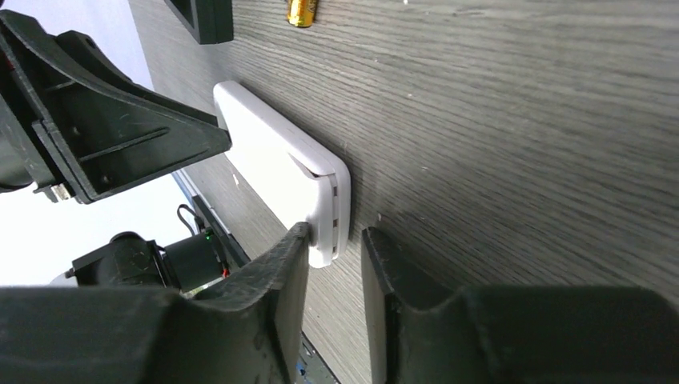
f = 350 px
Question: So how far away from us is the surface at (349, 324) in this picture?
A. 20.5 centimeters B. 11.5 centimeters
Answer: A.

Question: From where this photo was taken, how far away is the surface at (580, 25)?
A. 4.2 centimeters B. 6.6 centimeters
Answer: B.

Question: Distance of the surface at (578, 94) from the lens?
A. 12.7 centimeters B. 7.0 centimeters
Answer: B.

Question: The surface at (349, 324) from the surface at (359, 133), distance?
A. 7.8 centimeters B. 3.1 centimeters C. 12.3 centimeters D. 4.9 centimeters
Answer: C.

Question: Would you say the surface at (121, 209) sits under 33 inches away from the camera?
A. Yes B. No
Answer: A.

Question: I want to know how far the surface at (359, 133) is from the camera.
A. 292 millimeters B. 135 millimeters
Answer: B.

